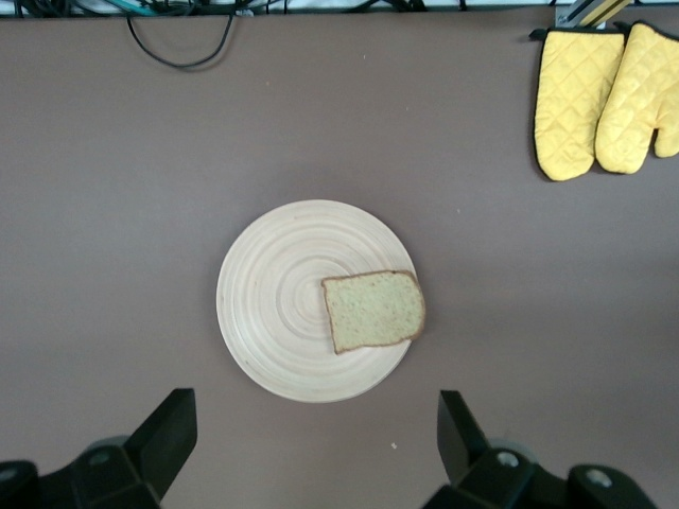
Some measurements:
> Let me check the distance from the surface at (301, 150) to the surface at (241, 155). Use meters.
0.093
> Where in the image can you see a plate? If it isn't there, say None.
(271, 317)
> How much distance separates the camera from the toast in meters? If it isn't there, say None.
0.623
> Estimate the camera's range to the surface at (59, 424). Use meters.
0.632
